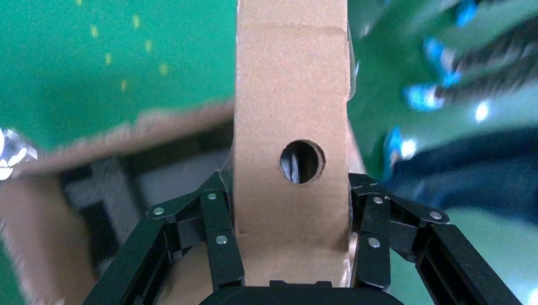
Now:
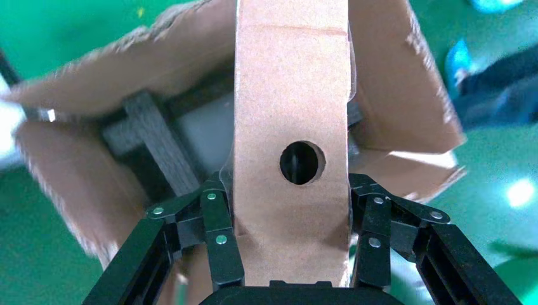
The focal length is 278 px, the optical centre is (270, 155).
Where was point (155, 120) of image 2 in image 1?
[118, 181]
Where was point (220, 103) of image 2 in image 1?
[179, 164]
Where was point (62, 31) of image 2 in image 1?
[45, 84]
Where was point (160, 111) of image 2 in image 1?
[124, 172]
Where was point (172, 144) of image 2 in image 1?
[130, 204]
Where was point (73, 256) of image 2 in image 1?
out of view
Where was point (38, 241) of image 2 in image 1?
out of view
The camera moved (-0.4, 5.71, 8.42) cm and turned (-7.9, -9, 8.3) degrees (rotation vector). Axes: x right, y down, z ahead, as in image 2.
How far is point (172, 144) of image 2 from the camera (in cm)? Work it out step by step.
Same point in image 1: (130, 204)
Lens distortion: small
With the camera's turn undone = (130, 204) rotated by (7.9, 9, -8.3) degrees = (188, 179)
Disparity in y = 179 - 144 = 35 px
Pixels from centre = 179 - 155 = 24 px
Depth = (focal length · move down - pixels from centre · move ahead) / disparity = (278 · 5.71 - 24 · 8.42) / 35 = (1587.38 - 202.08) / 35 = 1385.3 / 35 = 39.6 cm
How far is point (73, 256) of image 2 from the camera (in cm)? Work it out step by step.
Same point in image 1: out of view, so can't triangulate
Depth by eye ≈ 51.1 cm
